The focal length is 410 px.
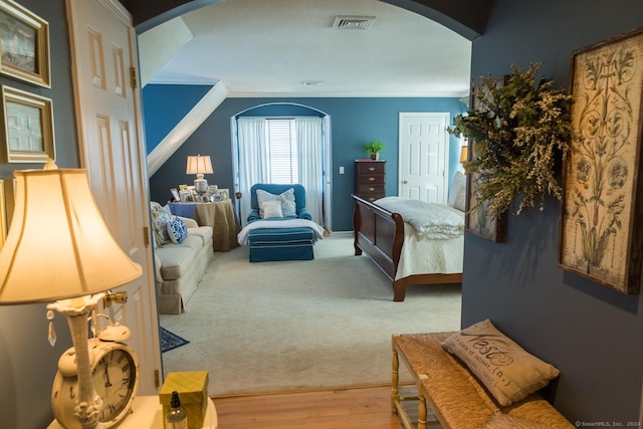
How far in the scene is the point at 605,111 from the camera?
4.35 ft

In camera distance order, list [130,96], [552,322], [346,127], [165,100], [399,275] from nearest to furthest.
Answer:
[552,322], [130,96], [399,275], [165,100], [346,127]

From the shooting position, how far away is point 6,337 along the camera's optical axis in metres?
1.03

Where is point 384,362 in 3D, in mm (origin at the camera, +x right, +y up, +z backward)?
(437, -1028, -2867)

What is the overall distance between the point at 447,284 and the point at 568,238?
3.20 m

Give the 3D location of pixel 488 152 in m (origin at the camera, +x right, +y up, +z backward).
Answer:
(0.72, 0.27, -1.77)

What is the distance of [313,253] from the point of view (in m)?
5.93

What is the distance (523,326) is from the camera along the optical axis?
72.6 inches

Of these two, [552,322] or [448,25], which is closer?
[552,322]

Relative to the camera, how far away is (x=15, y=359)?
107 centimetres

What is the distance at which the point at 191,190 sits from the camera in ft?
20.5

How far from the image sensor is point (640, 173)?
1207mm

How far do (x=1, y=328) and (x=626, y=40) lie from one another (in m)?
1.90

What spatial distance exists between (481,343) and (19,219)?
181 cm

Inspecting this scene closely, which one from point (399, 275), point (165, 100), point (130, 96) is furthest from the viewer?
point (165, 100)

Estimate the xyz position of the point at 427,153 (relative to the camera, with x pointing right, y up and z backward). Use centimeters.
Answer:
(188, 109, -732)

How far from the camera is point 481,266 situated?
7.32 ft

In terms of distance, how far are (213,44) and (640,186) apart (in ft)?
11.3

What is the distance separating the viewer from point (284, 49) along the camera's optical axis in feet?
12.9

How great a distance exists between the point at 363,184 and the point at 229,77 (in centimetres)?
277

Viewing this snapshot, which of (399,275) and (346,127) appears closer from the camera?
(399,275)

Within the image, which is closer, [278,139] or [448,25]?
[448,25]

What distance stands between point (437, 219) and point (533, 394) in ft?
8.14
